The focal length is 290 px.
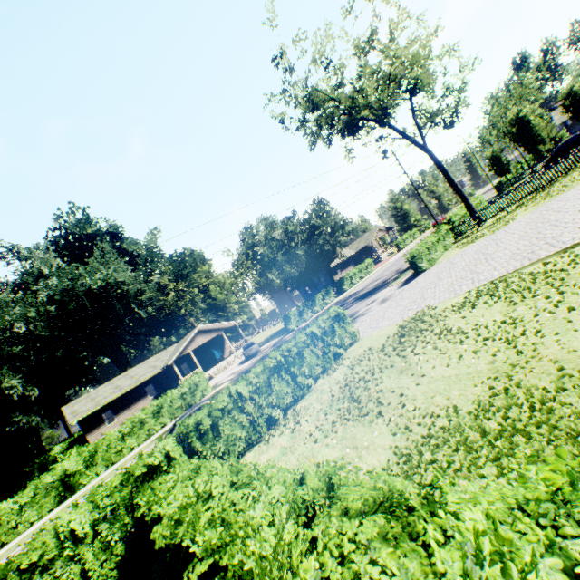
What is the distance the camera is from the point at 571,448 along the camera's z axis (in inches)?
124

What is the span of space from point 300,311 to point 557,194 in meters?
25.2

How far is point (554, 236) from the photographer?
9.55 meters

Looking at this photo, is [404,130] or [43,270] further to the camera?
[43,270]

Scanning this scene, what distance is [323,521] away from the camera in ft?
7.89

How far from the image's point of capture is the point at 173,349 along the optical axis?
43438 mm

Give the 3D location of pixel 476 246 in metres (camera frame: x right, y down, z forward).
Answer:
(10.92, -2.52, 17.00)

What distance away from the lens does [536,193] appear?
72.3ft

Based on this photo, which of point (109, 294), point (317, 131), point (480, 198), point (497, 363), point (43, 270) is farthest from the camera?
point (43, 270)

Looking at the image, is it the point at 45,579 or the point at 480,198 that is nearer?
the point at 45,579

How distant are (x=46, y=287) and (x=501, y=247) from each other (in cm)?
5386

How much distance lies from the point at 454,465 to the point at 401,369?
12.3 ft

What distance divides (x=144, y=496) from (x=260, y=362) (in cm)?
574

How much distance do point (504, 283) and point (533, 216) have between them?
9.06 meters

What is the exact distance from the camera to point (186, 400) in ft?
80.6

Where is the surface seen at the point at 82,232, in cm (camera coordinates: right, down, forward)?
(-4083, -1130, 5694)

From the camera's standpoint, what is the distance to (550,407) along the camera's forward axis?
12.8 ft

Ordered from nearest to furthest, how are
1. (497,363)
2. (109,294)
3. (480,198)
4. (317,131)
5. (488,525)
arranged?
1. (488,525)
2. (497,363)
3. (317,131)
4. (480,198)
5. (109,294)

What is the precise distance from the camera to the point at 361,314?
20.0 m

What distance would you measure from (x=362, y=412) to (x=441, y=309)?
4.50 metres

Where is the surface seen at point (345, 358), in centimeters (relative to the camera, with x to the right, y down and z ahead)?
(235, 289, 1223)

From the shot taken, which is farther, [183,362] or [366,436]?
[183,362]

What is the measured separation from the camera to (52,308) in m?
42.7
